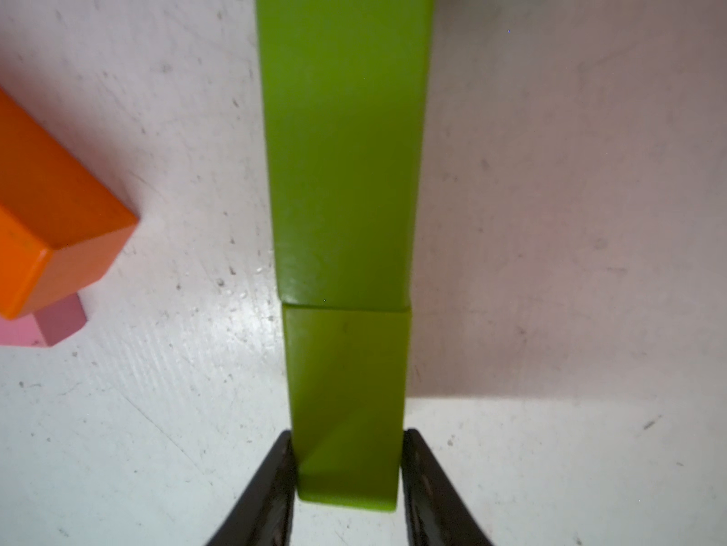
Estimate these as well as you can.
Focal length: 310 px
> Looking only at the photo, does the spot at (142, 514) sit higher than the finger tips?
no
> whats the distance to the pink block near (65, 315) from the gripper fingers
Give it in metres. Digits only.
0.106
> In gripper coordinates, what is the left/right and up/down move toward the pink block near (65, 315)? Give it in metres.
left 0.099 / up 0.029
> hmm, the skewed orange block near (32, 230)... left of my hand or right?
left
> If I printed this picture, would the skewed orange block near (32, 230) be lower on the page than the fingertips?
no
